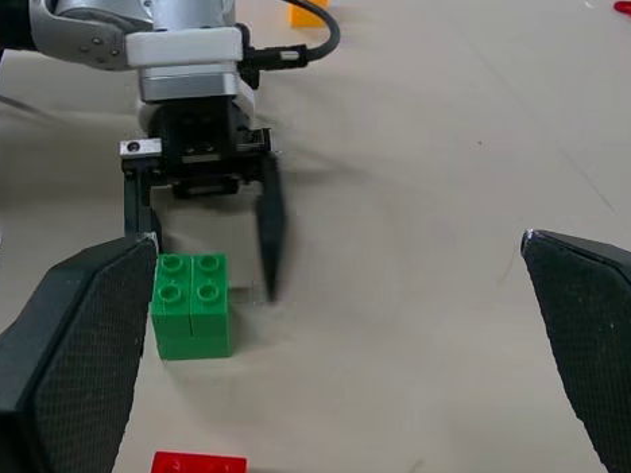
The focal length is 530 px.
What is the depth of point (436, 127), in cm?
38.0
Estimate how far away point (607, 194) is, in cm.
34.0
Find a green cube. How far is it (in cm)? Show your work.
Location: (208, 307)
Edges: (209, 255), (209, 337)
Apparent size = 337 - 255 = 82 px
Actual size ~ 3.6 cm
Depth = focal length * actual size / apparent size = 530 * 3.6 / 82 = 23.3 cm
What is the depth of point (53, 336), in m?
0.064
